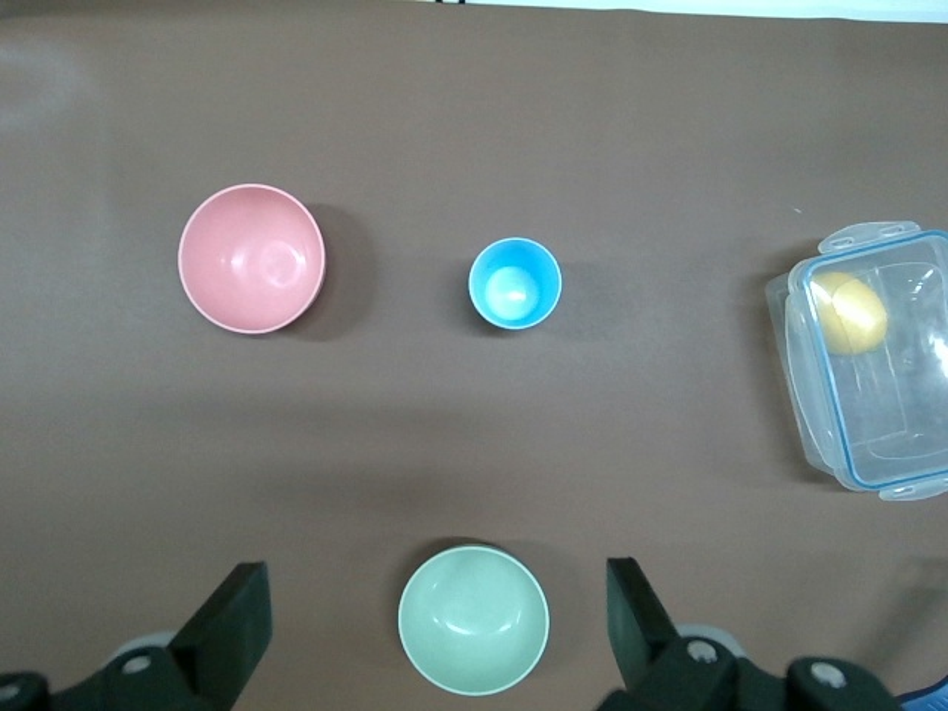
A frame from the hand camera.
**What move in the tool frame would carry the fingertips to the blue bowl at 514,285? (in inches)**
2.0 right, 3.3 up, 15.6 forward

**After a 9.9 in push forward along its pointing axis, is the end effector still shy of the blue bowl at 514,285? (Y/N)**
Y

